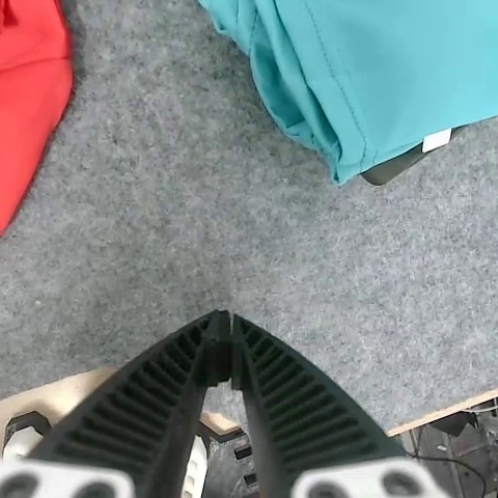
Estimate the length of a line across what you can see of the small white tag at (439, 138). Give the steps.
Physical size ≈ 1.4 cm
Opposite edges: (422, 145), (450, 134)
Apparent size = sqrt((450 - 422)^2 + (145 - 134)^2) = 30 px
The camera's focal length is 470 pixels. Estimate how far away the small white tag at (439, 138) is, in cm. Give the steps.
Distance = focal length * physical size / apparent size = 470 * 1.4 / 30 = 21.9 cm
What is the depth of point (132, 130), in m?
0.224
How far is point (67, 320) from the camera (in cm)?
23.6
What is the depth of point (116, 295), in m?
0.236
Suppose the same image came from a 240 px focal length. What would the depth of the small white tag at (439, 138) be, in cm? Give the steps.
Distance = focal length * physical size / apparent size = 240 * 1.4 / 30 = 11.2 cm
